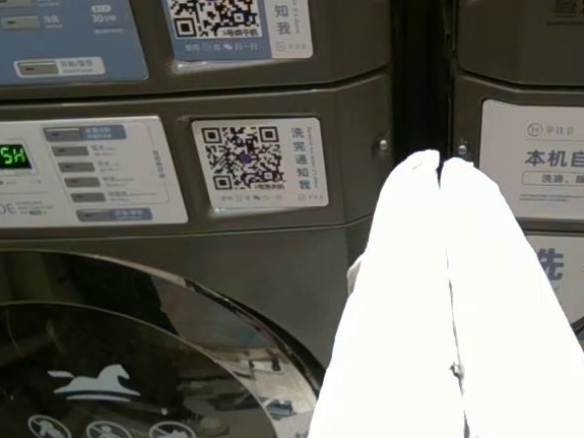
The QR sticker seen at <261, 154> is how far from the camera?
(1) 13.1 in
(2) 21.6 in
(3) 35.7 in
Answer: 2
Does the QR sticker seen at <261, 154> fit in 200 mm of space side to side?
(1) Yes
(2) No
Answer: 1
